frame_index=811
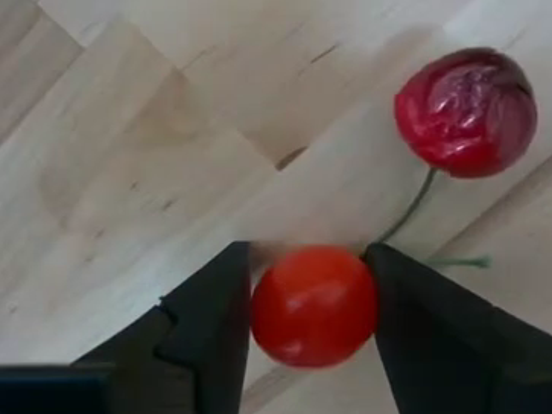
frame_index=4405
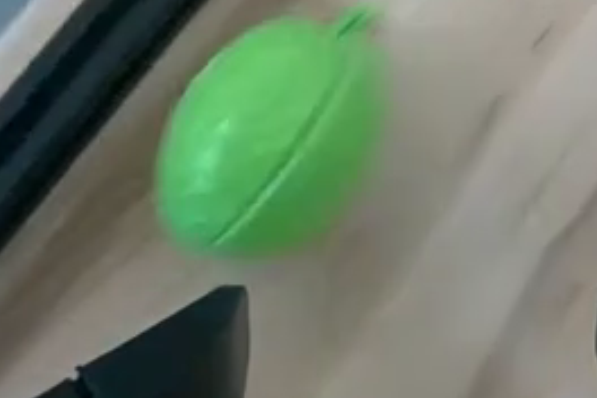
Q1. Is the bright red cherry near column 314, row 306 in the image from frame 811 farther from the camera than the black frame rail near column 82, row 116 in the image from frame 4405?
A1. no

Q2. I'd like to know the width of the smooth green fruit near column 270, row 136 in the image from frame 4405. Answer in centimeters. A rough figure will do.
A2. 5

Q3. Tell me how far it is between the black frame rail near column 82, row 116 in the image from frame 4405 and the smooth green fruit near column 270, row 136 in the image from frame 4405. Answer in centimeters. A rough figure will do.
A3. 7

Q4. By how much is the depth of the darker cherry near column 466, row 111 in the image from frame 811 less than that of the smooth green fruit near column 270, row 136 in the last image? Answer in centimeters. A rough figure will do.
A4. 10

